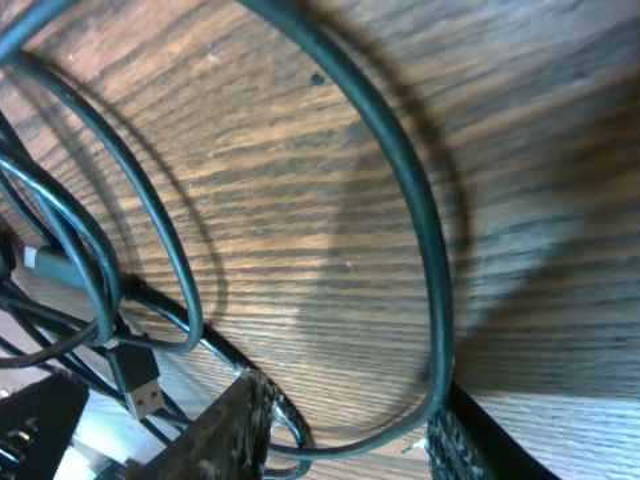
The picture puts point [418, 251] at a depth of 72 millimetres.
The vector from point [340, 339] to point [455, 336] has a length of 31 millimetres.
The distance from point [418, 251] to point [524, 295] is 18 millimetres.
From the camera's viewpoint, the closer of point [340, 339] and point [407, 70] is point [407, 70].
The picture puts point [378, 142] at a depth of 57 millimetres.
Point [524, 295] lies at roughly 66 millimetres from the camera.
Point [455, 336] sits 81 millimetres from the camera.
From the viewpoint of this photo, point [88, 279] is 126 millimetres away.
